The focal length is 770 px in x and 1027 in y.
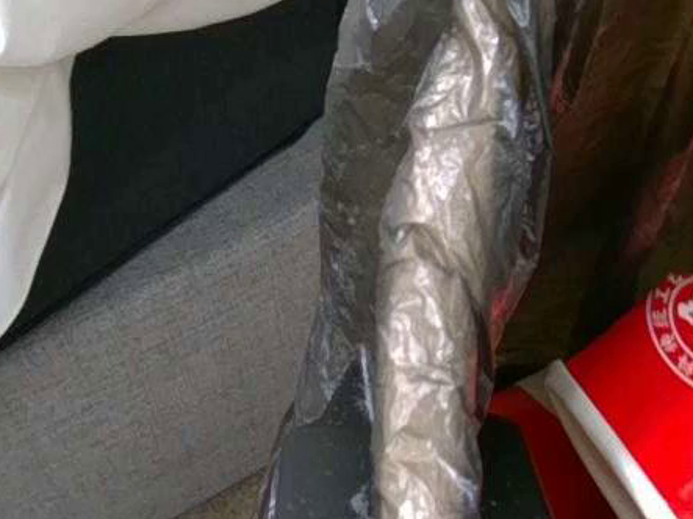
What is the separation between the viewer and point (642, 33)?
16.9cm

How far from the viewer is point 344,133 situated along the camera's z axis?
0.468ft

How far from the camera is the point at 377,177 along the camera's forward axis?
13.8cm

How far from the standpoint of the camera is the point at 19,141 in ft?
0.895

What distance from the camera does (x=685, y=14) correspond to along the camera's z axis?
172 millimetres

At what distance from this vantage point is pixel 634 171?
0.643 ft

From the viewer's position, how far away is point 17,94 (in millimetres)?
266

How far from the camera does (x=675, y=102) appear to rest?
18.7 centimetres

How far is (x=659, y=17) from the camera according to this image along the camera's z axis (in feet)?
0.557
